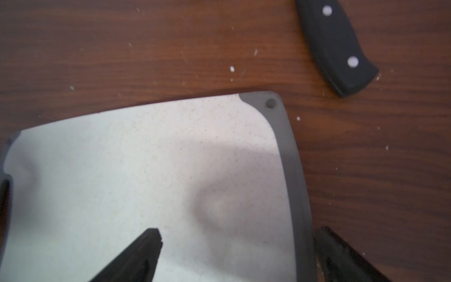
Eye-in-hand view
move to the cutting board at (191,167) in tool frame:
left 39 mm, up 1 mm and forward 60 mm
TCP approach distance the black handle at (348,71):
74 mm
the black handle at (348,71) sideways distance from gripper:
right 92 mm
